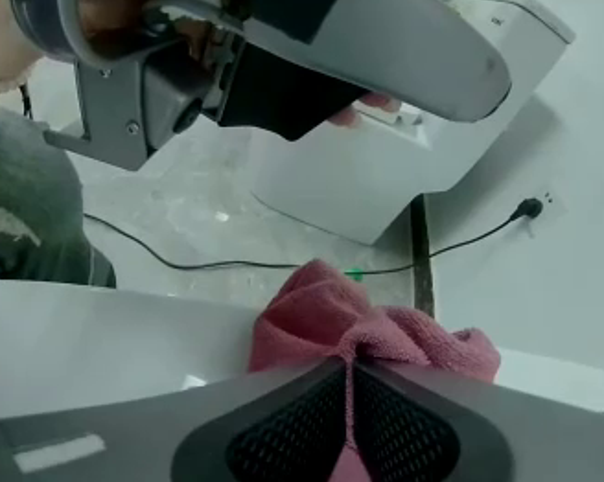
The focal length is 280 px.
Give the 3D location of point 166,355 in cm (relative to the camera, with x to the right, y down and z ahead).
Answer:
(-6.4, 5.3, 12.4)

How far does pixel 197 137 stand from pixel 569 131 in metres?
1.036

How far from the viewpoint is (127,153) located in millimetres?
123

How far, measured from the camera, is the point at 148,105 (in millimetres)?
111

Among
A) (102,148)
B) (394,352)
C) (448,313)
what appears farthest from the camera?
(448,313)

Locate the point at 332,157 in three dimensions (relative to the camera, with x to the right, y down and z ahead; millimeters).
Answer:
(64, -185, 594)

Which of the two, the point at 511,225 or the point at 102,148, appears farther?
the point at 511,225

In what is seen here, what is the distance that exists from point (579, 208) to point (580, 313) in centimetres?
17.4

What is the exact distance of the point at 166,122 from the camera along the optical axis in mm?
115

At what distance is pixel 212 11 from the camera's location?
7.4 centimetres

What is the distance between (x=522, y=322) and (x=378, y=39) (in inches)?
20.16

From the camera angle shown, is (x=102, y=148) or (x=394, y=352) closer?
(x=394, y=352)

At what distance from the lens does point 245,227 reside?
2.541 feet

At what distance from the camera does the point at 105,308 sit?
0.131 meters

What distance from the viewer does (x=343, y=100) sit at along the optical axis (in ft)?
0.384

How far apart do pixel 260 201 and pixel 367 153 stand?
37.4 centimetres

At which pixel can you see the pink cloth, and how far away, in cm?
(372, 333), 9.3 cm

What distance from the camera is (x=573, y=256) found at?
30.7cm
